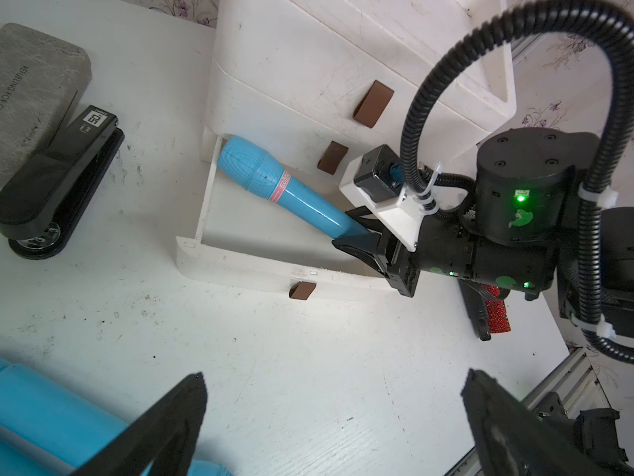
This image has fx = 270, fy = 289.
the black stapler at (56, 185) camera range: 244 millimeters
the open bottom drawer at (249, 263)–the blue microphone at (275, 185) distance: 78 millimeters
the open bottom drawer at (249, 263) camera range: 274 millimeters
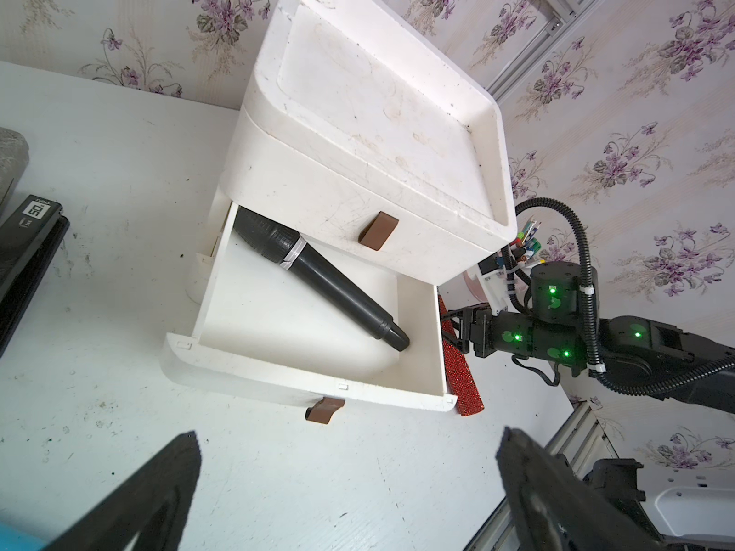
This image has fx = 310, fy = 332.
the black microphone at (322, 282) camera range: 318 millimeters
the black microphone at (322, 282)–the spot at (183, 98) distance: 403 millimeters
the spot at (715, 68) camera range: 573 millimeters
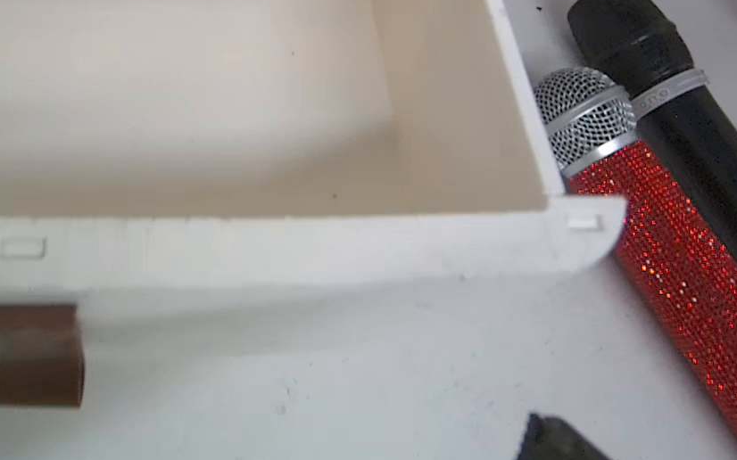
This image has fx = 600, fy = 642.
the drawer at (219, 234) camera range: 126 millimeters
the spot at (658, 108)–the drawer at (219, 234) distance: 304 millimeters
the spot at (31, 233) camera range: 112 millimeters
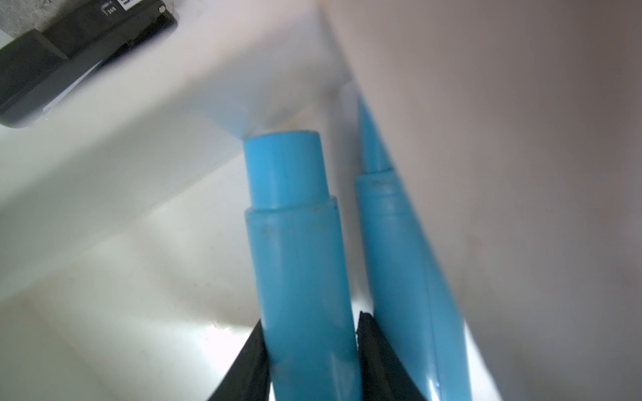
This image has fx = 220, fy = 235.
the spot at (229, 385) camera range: 61 millimeters
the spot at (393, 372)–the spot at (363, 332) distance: 17 millimeters
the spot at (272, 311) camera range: 75 millimeters
